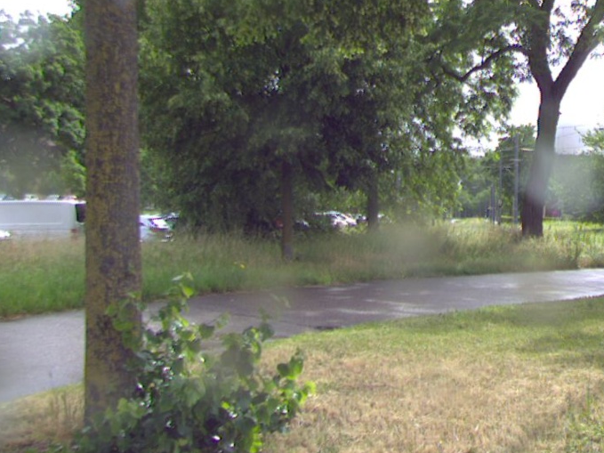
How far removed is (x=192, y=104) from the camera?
16.8 metres

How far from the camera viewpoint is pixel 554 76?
83.8 ft

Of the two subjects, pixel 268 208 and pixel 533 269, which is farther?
pixel 268 208

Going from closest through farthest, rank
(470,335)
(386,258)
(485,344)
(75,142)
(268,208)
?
(485,344)
(470,335)
(386,258)
(268,208)
(75,142)

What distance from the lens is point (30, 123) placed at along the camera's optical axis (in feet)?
229

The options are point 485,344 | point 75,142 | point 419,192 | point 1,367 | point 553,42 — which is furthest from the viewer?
point 75,142

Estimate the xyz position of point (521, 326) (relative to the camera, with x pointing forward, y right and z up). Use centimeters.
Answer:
(1064, 271, -119)

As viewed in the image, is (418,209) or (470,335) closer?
(470,335)

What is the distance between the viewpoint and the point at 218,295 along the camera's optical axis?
46.4ft

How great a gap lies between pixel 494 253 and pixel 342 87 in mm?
7024

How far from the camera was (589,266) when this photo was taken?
71.0 feet

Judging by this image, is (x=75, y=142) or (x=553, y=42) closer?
(x=553, y=42)

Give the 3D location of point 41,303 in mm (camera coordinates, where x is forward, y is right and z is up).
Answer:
(12119, -3305, -961)

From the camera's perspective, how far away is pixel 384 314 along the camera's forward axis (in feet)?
39.8

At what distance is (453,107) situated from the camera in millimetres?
31378

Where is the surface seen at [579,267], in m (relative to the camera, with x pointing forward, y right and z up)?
(21.13, 6.85, -0.99)

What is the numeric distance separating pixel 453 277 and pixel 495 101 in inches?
407

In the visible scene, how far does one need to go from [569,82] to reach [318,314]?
54.4 ft

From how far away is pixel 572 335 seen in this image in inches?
393

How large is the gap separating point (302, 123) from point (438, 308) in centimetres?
581

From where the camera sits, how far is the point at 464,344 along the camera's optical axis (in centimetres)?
931

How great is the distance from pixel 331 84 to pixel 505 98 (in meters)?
11.0

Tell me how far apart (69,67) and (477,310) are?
6528 cm
